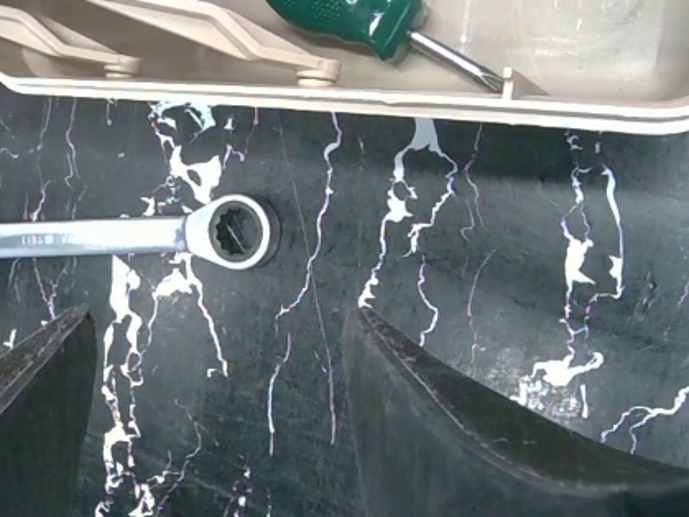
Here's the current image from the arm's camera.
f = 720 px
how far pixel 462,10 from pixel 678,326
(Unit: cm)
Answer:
roughly 13 cm
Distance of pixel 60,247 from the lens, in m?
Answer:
roughly 0.34 m
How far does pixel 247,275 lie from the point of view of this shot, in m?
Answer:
roughly 0.31 m
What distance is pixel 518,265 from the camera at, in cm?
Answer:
roughly 27 cm
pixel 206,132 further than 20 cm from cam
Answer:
yes
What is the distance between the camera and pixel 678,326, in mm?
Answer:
roughly 252 mm
